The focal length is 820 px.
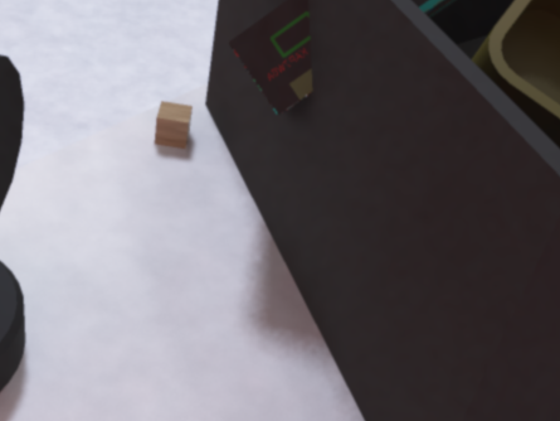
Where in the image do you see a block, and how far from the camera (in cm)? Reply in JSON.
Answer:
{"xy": [173, 125], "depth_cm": 64.3}

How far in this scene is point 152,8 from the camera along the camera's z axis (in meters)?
2.46

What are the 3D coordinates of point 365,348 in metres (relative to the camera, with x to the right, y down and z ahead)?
(0.048, 0.078, 0.467)

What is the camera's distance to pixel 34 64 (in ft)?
6.90

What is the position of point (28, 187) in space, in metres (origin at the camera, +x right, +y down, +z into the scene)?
(-0.181, -0.017, 0.589)

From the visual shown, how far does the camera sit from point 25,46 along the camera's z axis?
2.17 metres

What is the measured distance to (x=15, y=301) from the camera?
45.8 cm

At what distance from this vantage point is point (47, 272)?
0.53 m

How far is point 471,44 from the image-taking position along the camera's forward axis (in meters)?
0.61

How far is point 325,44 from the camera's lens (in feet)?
1.56

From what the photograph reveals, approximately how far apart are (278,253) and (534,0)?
23.6 cm

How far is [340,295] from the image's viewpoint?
1.613ft
